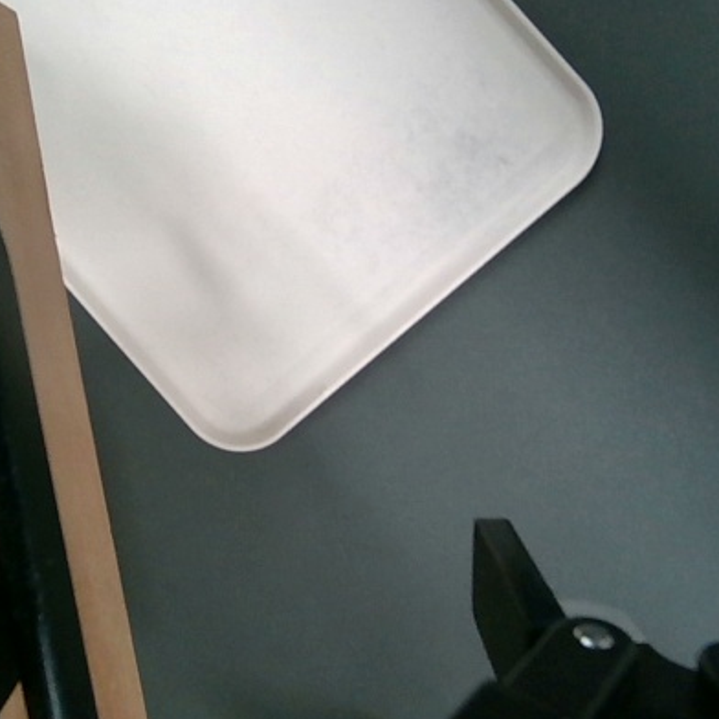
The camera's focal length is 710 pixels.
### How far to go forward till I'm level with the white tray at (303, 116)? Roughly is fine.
Close to 233 millimetres.

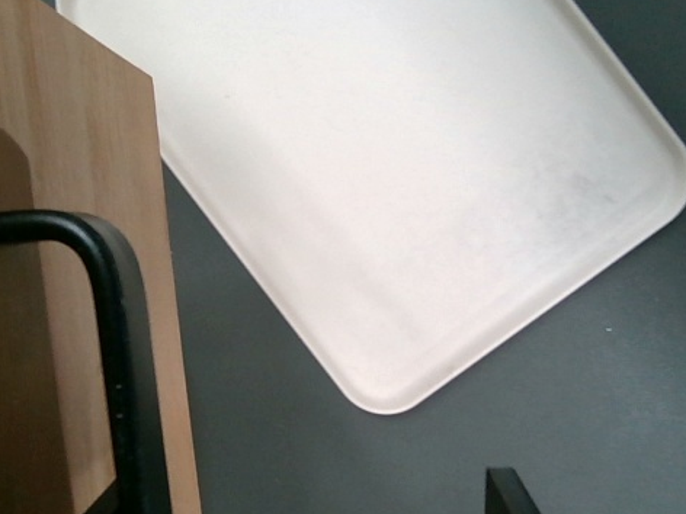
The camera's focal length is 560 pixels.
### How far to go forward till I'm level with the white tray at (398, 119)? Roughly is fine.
Close to 238 millimetres.

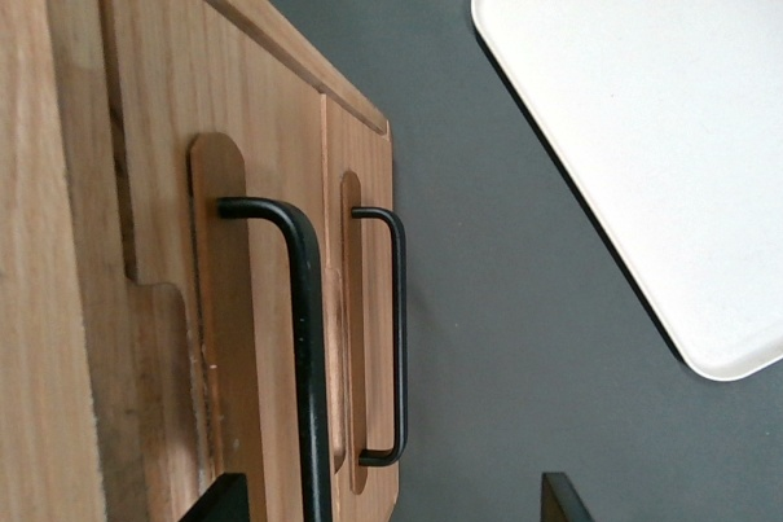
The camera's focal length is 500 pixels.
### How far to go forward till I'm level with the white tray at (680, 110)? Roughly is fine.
Close to 254 millimetres.

